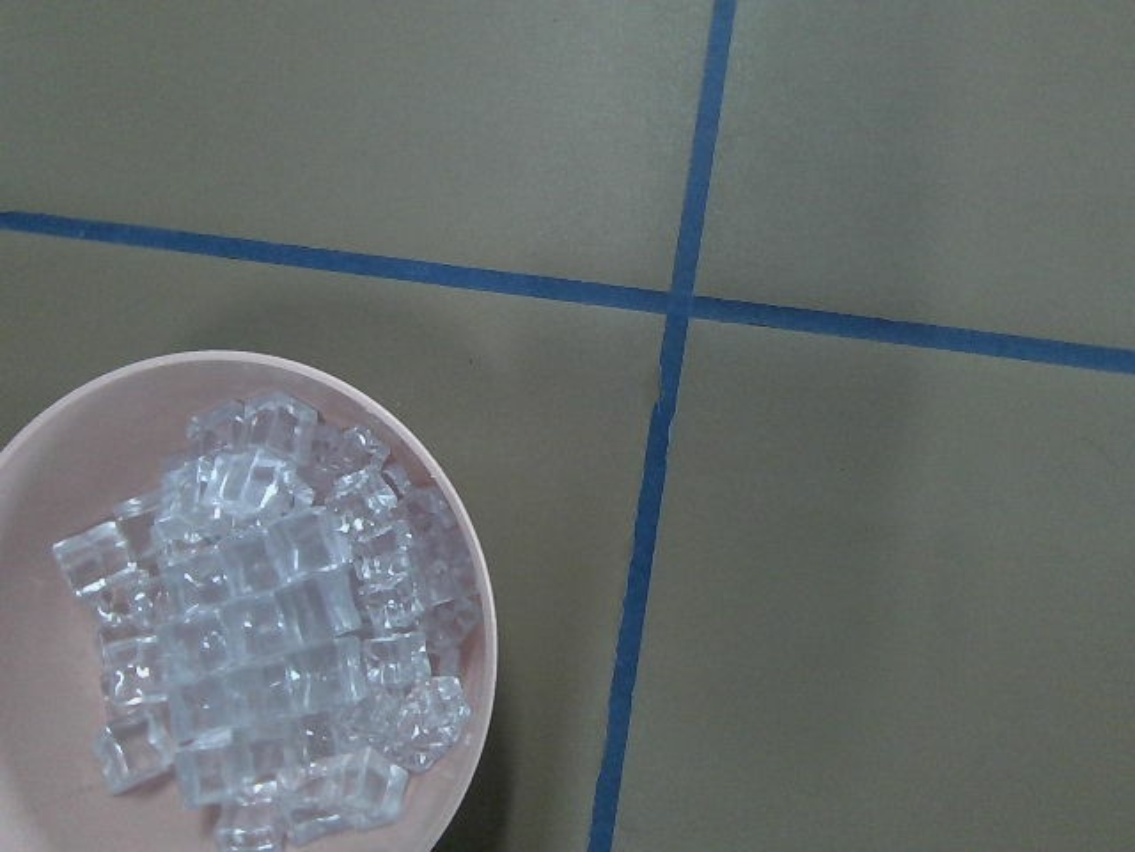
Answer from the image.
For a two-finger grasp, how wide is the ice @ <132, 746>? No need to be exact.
Roughly 1 inch.
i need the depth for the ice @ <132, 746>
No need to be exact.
About 13 inches.
